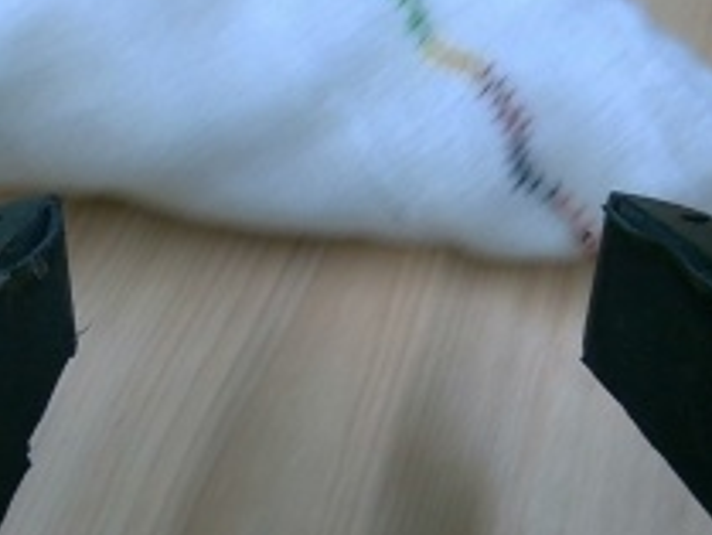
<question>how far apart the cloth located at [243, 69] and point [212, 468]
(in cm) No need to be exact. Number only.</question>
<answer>7</answer>
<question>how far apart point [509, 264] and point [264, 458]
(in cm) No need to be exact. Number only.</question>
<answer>6</answer>
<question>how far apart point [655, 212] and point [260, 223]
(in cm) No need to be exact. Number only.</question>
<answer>7</answer>
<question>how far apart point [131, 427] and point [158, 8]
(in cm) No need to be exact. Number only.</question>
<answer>7</answer>
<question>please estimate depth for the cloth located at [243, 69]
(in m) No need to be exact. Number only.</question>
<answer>0.12</answer>
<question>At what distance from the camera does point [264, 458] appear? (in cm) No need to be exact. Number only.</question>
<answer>13</answer>
